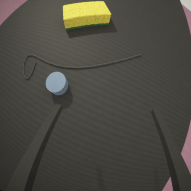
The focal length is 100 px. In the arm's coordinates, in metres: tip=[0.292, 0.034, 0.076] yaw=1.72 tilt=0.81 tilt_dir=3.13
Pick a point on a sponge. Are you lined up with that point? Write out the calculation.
Sponge: pixel (85, 14)
Where the gripper would land if lowered straight down: (98, 112)
Offset right in the picture ≈ -0.050 m
Offset up in the picture ≈ 0.207 m
Picture right, in the arm's axes = (cos(yaw), sin(yaw)) = (cos(1.72), sin(1.72)) = (-0.149, 0.989)
Picture up, in the arm's axes = (-sin(yaw), cos(yaw)) = (-0.989, -0.149)
Move = offset right · picture right + offset up · picture up = -0.050 · (-0.149, 0.989) + 0.207 · (-0.989, -0.149) = (-0.197, -0.080) m
Target = tip + move = (0.292, 0.034) + (-0.197, -0.080) = (0.095, -0.046) m
Length of the move = √((-0.197)² + (-0.080)²) = 0.213 m
Lined up (within 0.02 m)? 0.213 ≥ 0.02, so no
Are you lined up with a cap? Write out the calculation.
Cap: pixel (57, 83)
Where the gripper would land if lowered straight down: (98, 112)
Offset right in the picture ≈ -0.076 m
Offset up in the picture ≈ 0.042 m
Picture right, in the arm's axes = (cos(yaw), sin(yaw)) = (cos(1.72), sin(1.72)) = (-0.149, 0.989)
Picture up, in the arm's axes = (-sin(yaw), cos(yaw)) = (-0.989, -0.149)
Move = offset right · picture right + offset up · picture up = -0.076 · (-0.149, 0.989) + 0.042 · (-0.989, -0.149) = (-0.030, -0.081) m
Target = tip + move = (0.292, 0.034) + (-0.030, -0.081) = (0.262, -0.047) m
Length of the move = √((-0.030)² + (-0.081)²) = 0.086 m
Lined up (within 0.02 m)? 0.086 ≥ 0.02, so no
